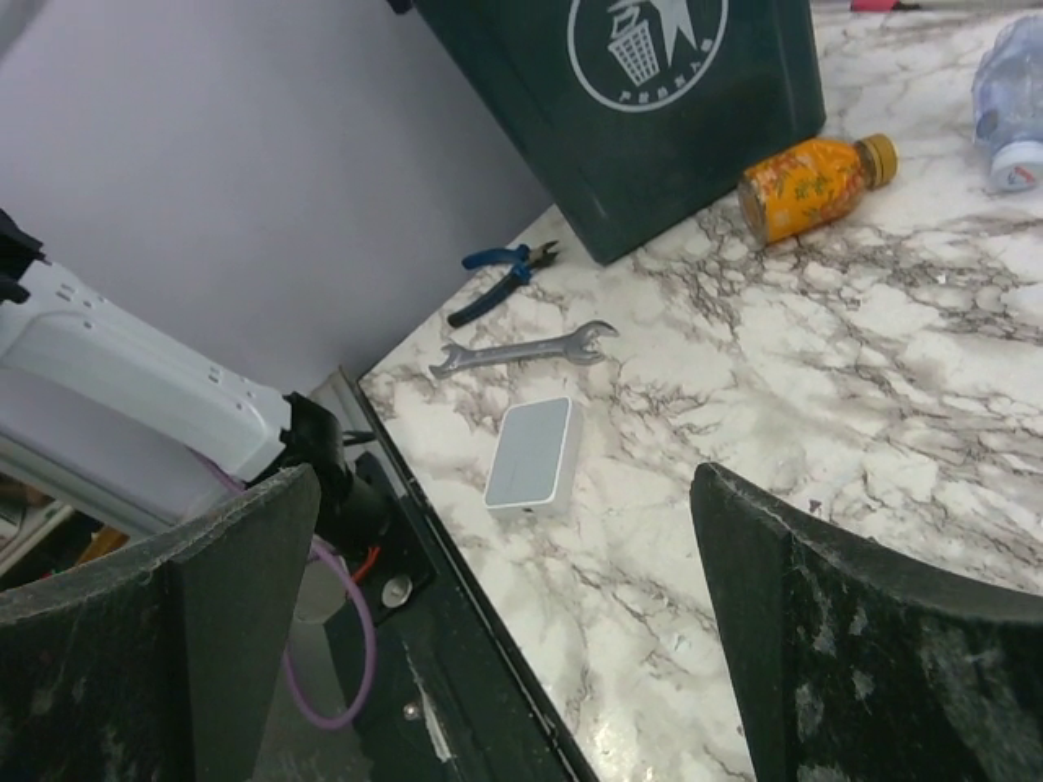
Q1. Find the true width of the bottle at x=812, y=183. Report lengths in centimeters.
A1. 6.8 centimeters

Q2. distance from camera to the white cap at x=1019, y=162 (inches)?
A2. 17.2 inches

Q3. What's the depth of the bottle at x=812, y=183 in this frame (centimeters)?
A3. 50.9 centimeters

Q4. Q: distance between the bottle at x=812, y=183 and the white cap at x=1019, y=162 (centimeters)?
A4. 13.3 centimeters

